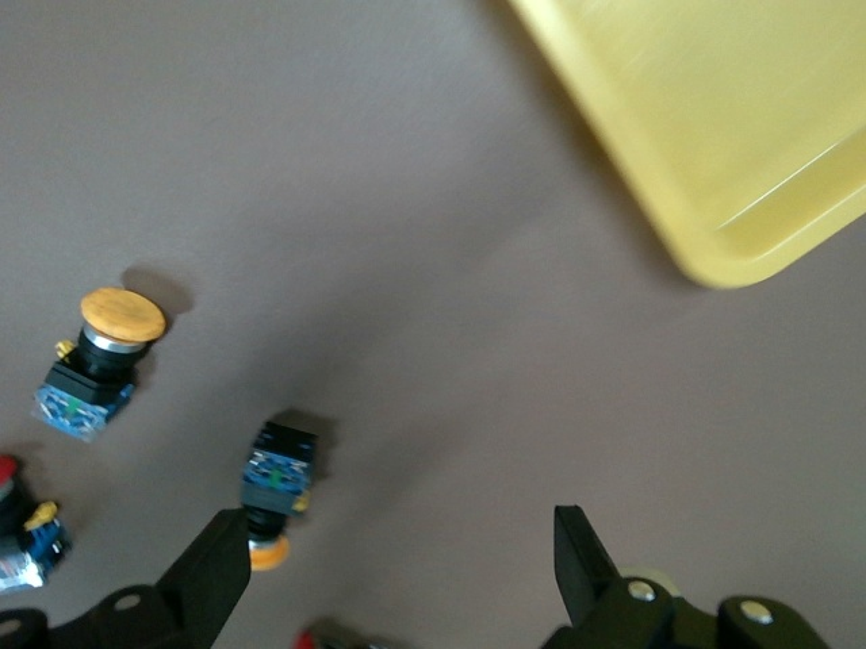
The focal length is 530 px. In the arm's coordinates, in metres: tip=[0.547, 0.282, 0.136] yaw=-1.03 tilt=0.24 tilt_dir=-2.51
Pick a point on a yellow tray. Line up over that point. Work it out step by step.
Yellow tray: at (725, 104)
Going straight down, the gripper lands at: (408, 345)
Error right in the image ~ 0.162 m
Error up in the image ~ 0.127 m
Image right, in the arm's axes = (cos(yaw), sin(yaw)) = (cos(-1.03), sin(-1.03)) = (0.515, -0.857)
Image up, in the arm's axes = (-sin(yaw), cos(yaw)) = (0.857, 0.515)
Move = error right * image right + error up * image up = 0.162 * (0.515, -0.857) + 0.127 * (0.857, 0.515) = (0.192, -0.073) m
Target = tip + move = (0.547, 0.282) + (0.192, -0.073) = (0.739, 0.209) m
Length of the move = sqrt(0.192**2 + (-0.073)**2) = 0.205 m
Lined up before the move (within 0.02 m)? 0.205 >= 0.02, so no
